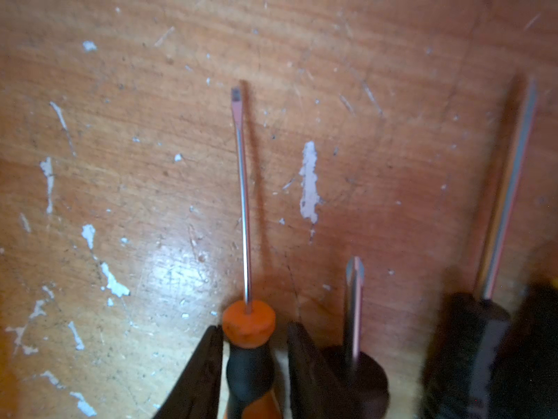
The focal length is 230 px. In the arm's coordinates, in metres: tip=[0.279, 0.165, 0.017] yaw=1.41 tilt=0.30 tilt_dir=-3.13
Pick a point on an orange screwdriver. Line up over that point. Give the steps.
Orange screwdriver: at (247, 325)
Where the gripper would land: (257, 339)
Offset right in the image ≈ -0.003 m
Offset up in the image ≈ 0.013 m
Image right, in the arm's axes = (cos(yaw), sin(yaw)) = (cos(1.41), sin(1.41)) = (0.160, 0.987)
Image up, in the arm's axes = (-sin(yaw), cos(yaw)) = (-0.987, 0.160)
Move = offset right × image right + offset up × image up = -0.003 × (0.160, 0.987) + 0.013 × (-0.987, 0.160) = (-0.013, -0.001) m
New position = tip + move = (0.279, 0.165) + (-0.013, -0.001) = (0.266, 0.164) m
Length of the move = √((-0.013)² + (-0.001)²) = 0.013 m
Already lined up (within 0.02 m)? 0.013 < 0.02, so yes
